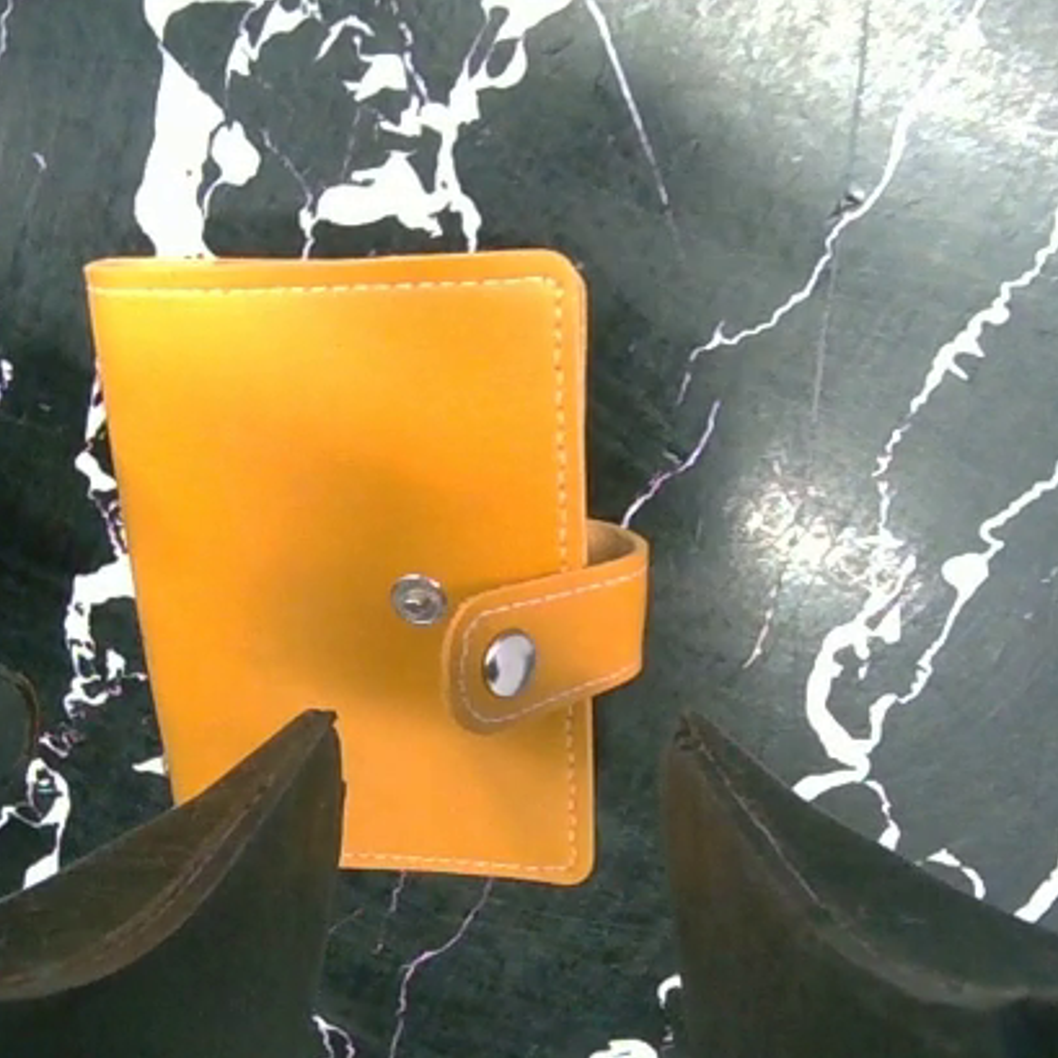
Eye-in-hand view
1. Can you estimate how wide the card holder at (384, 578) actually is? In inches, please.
Around 3.3 inches across.
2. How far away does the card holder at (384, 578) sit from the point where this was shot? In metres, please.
Estimated at 0.175 metres.
